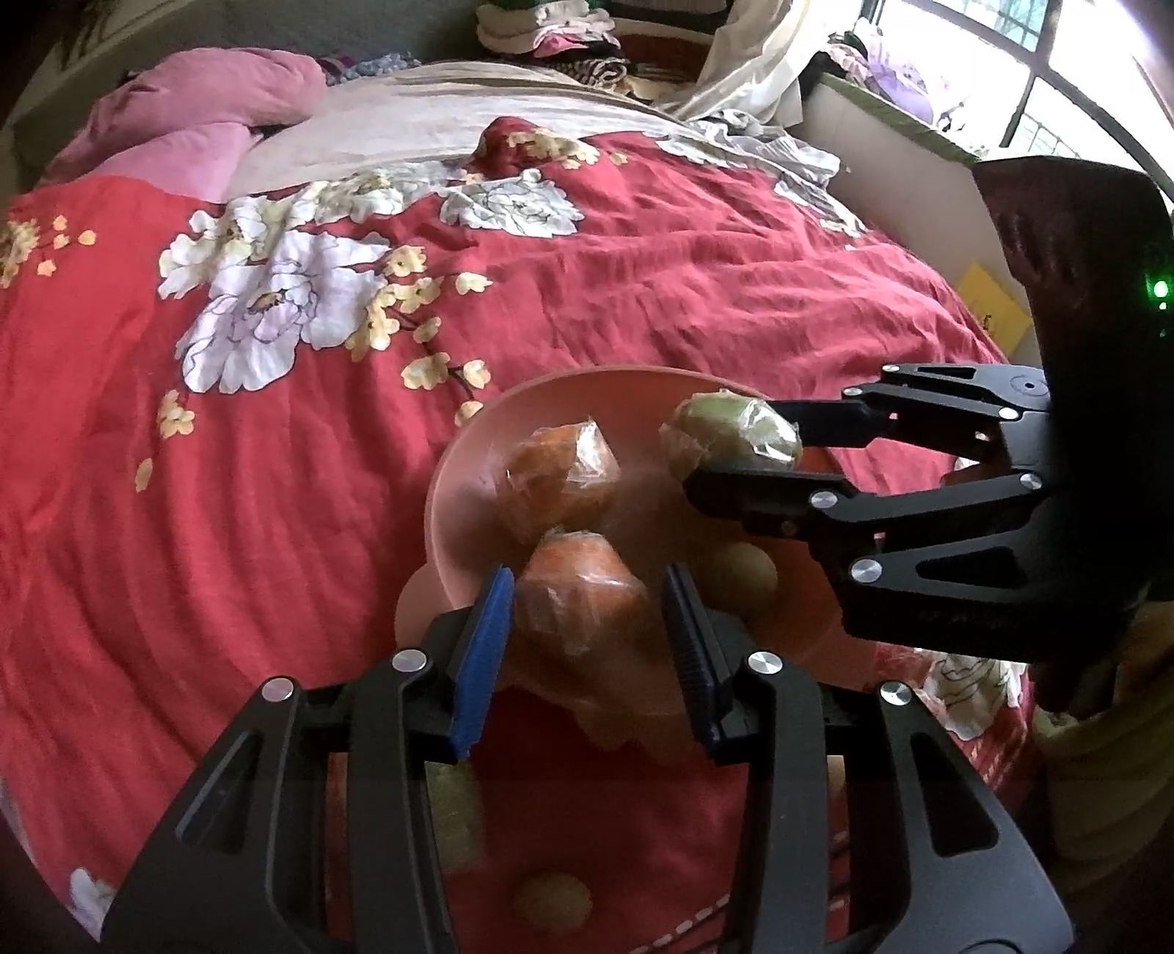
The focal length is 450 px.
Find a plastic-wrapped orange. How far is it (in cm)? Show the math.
Pixel: (560, 478)
Endpoints: (497, 497), (617, 463)
Span in pixels = sqrt((617 - 497)**2 + (497 - 463)**2) = 125 px
Physical span ~ 4.1 cm
Depth = focal length * physical span / span in pixels = 450 * 4.1 / 125 = 14.8 cm
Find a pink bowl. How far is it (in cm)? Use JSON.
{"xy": [654, 528], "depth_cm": 15.8}
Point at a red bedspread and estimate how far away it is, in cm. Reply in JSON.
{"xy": [218, 455], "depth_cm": 15.2}
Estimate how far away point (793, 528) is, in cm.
11.3
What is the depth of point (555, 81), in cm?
68.2
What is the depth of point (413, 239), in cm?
25.7
